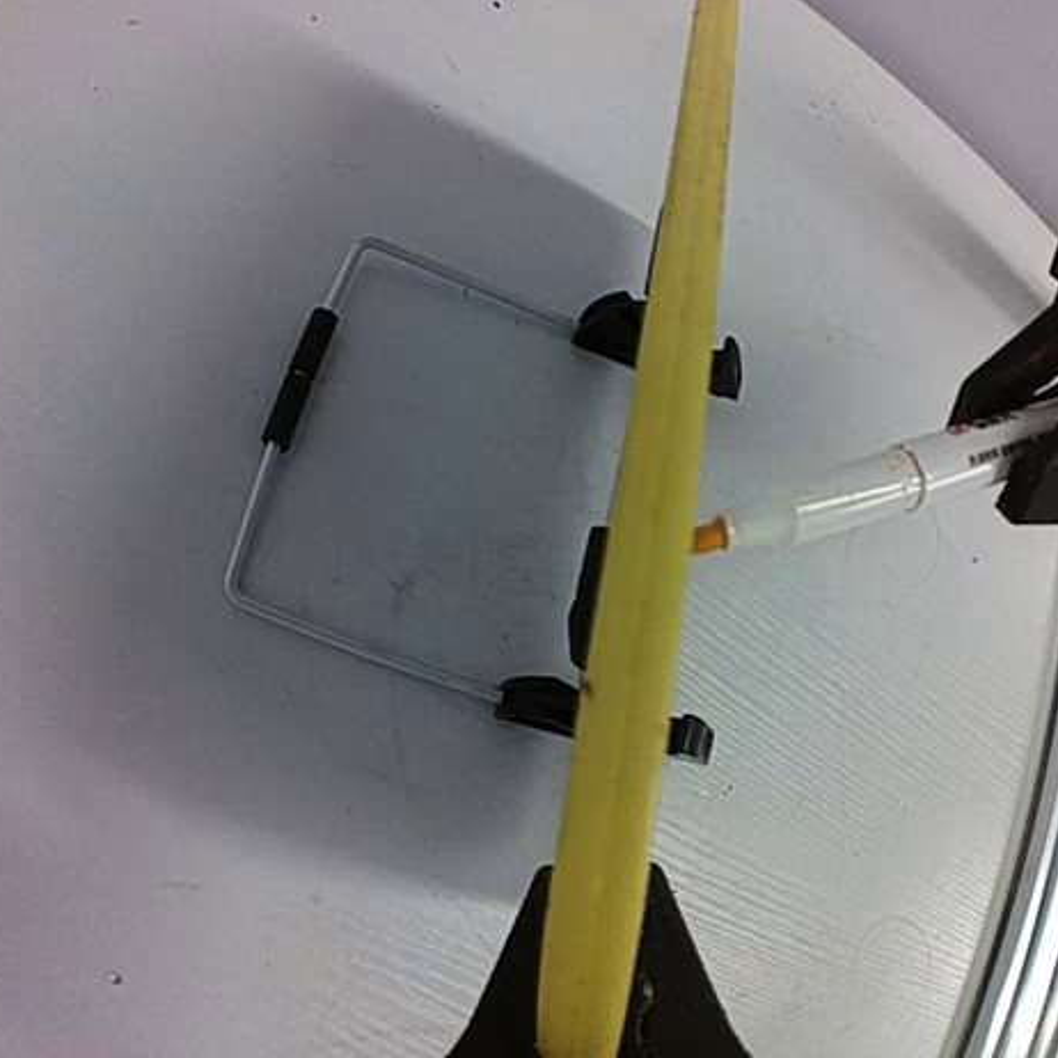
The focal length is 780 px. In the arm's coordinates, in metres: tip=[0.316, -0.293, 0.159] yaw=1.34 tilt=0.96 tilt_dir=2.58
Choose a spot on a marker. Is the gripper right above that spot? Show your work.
Marker: pixel (937, 468)
Going straight down, the gripper lands at: (399, 854)
Error right in the picture ≈ 0.036 m
Error up in the picture ≈ 0.055 m
Picture right, in the arm's axes = (cos(yaw), sin(yaw)) = (cos(1.34), sin(1.34)) = (0.229, 0.973)
Picture up, in the arm's axes = (-sin(yaw), cos(yaw)) = (-0.973, 0.229)
Move = error right × picture right + error up × picture up = 0.036 × (0.229, 0.973) + 0.055 × (-0.973, 0.229) = (-0.045, 0.048) m
Goal = tip + move = (0.316, -0.293) + (-0.045, 0.048) = (0.271, -0.245) m
Length of the move = √((-0.045)² + 0.048²) = 0.066 m
Lined up (within 0.02 m)? 0.066 ≥ 0.02, so no
